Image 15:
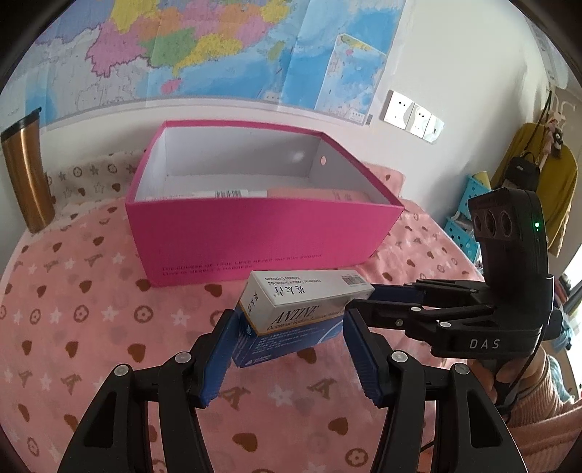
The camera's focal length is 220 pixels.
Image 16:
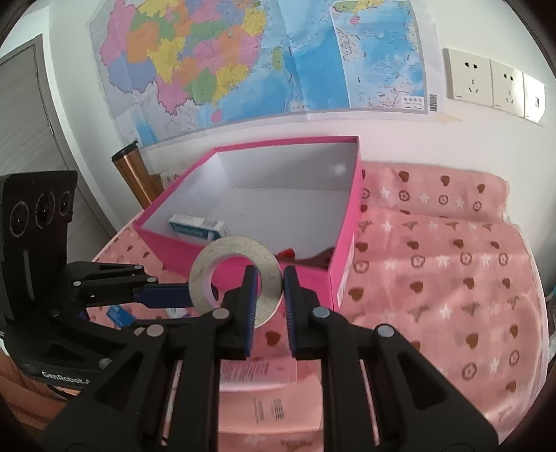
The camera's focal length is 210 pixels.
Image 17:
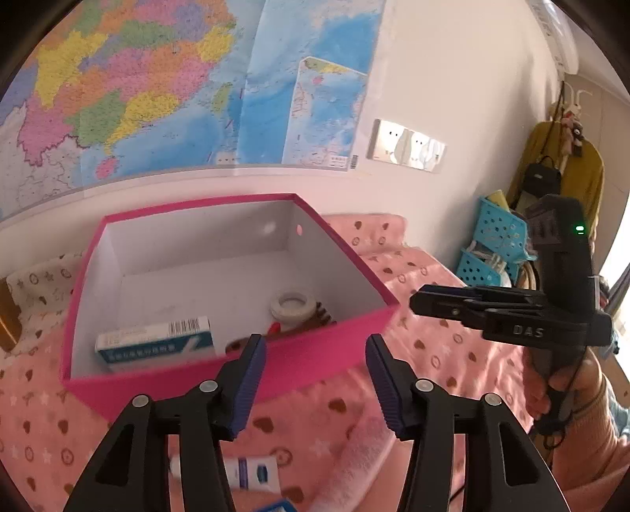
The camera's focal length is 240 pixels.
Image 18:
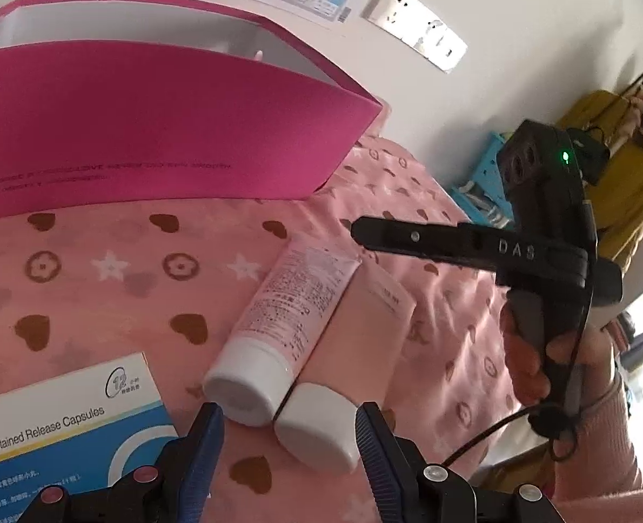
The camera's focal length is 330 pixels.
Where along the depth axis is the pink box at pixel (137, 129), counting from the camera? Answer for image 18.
6.0 in, roughly.

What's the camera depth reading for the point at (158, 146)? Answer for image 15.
Its depth is about 9.7 in.

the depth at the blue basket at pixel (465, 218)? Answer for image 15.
29.5 in, roughly.

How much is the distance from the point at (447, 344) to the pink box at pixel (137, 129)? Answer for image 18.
approx 10.1 in

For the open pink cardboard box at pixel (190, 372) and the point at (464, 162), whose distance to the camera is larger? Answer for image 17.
I'd go with the point at (464, 162).

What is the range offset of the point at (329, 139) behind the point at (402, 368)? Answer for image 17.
Close to 10.9 in.

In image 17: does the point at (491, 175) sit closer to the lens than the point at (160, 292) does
No

